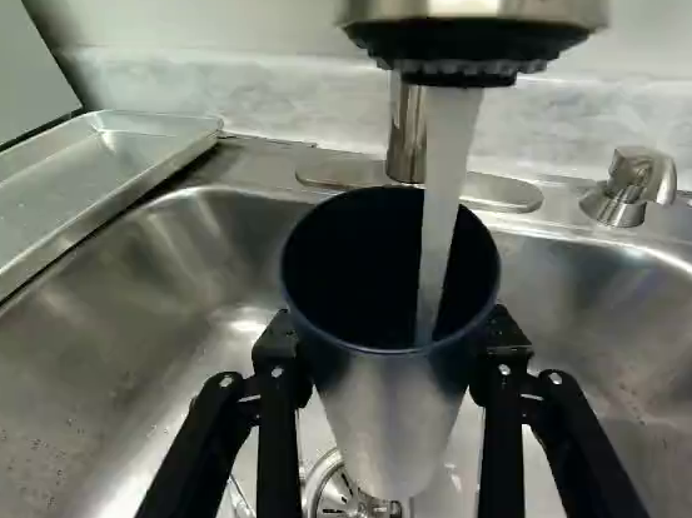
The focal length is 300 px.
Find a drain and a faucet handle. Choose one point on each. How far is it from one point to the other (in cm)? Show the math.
Drain: at (340, 498), depth ≈ 30.6 cm
Faucet handle: at (630, 185), depth ≈ 24.9 cm
Offset across the image ≈ 40.1 cm
Depth offset = 30.6 − 24.9 = 5.7 cm
Total distance = √(offset across the image² + depth offset²) = √(40.1² + 5.7²) = 40.5 cm
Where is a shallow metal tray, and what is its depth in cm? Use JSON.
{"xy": [83, 183], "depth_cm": 32.7}
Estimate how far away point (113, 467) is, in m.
0.293
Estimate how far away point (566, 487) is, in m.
0.098
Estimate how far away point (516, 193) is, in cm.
30.4
